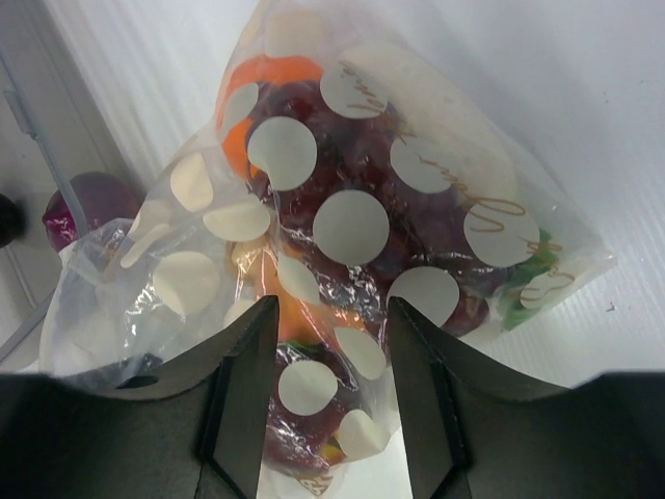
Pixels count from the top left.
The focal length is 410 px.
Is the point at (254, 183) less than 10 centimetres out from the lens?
no
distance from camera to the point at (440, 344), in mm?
97 millimetres
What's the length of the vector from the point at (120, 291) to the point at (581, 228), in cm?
23.9 centimetres
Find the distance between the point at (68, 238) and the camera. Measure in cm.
30.7 centimetres
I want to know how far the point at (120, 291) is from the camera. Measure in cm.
20.2 centimetres
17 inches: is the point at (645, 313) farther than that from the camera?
no
